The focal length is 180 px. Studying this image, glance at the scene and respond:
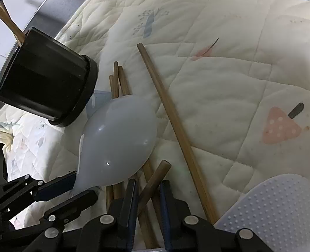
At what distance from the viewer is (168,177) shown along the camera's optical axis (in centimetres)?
12.7

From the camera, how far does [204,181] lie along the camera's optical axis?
11.2 cm

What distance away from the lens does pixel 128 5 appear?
0.239 m

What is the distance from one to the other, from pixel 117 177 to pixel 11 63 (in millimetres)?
236

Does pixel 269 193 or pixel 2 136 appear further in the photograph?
pixel 2 136

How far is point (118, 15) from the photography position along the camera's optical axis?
9.69 inches

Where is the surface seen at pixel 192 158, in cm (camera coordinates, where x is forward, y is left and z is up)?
(11.9, -2.6, -2.2)

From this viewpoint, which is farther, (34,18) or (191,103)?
(34,18)

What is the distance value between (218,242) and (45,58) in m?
0.220

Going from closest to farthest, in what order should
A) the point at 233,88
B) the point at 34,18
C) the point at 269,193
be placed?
the point at 269,193, the point at 233,88, the point at 34,18

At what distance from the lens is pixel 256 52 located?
11.7 centimetres

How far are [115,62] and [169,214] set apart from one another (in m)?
0.177

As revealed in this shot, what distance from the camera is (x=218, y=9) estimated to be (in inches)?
5.85

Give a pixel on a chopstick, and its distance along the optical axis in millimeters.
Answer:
(157,176), 124 millimeters

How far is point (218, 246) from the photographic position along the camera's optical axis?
0.059 metres

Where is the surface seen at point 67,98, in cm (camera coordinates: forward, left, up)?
(20.0, 10.7, 3.5)

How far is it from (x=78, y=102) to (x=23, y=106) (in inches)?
2.86

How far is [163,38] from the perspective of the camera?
0.176m
